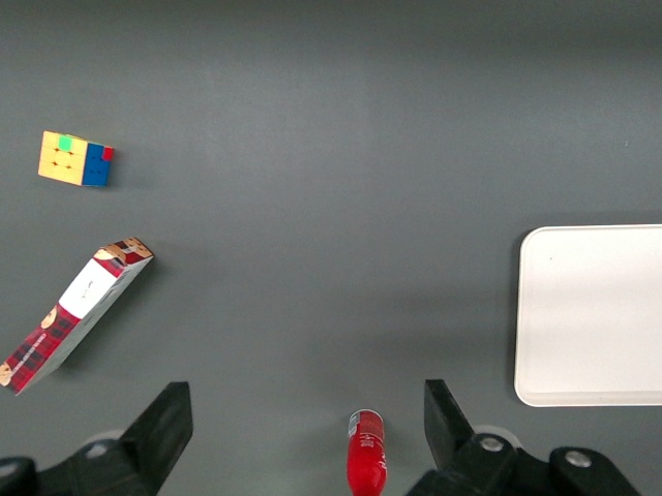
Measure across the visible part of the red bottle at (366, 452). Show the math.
Real size ≈ 4.9 cm
Endpoints: (348, 452), (385, 452)
Apparent size = 385 - 348 = 37 px
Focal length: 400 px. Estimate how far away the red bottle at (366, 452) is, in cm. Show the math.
Depth = focal length × real size / apparent size = 400 × 4.9 / 37 = 53.0 cm
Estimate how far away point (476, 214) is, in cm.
56.1
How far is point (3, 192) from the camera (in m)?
0.57
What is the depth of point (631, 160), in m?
0.55
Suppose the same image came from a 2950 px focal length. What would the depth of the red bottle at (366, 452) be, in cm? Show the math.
Depth = focal length × real size / apparent size = 2950 × 4.9 / 37 = 390.7 cm
